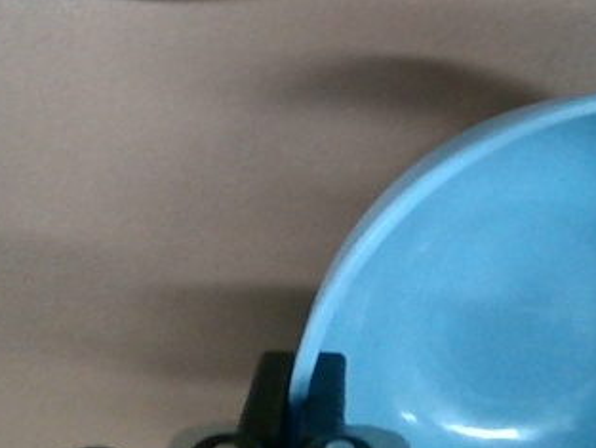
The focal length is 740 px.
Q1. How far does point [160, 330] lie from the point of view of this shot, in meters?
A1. About 0.214 m.

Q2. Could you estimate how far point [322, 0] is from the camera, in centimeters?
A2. About 18.1 cm.

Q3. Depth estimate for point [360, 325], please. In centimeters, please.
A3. I'd estimate 18.2 cm.

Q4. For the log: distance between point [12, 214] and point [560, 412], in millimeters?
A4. It comes to 156 mm.

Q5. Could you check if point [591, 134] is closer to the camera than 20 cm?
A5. yes

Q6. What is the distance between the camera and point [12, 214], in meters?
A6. Estimated at 0.204 m.

